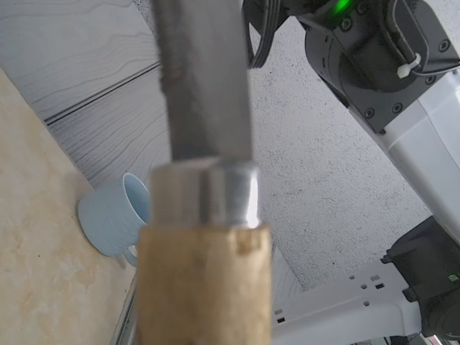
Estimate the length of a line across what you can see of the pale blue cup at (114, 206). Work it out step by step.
Real size: about 11.7 cm
Edge pixels: (101, 253), (125, 173)
Size in pixels = sqrt((125 - 101)^2 + (253 - 173)^2) = 84 px
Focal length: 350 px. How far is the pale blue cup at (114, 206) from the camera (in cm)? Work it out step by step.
Depth = focal length * real size / size in pixels = 350 * 11.7 / 84 = 48.7 cm
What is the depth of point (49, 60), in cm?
56.6
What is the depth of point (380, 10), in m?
0.204
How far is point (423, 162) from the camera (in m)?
0.252
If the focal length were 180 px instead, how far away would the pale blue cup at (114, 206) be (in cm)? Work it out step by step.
Depth = focal length * real size / size in pixels = 180 * 11.7 / 84 = 25.1 cm
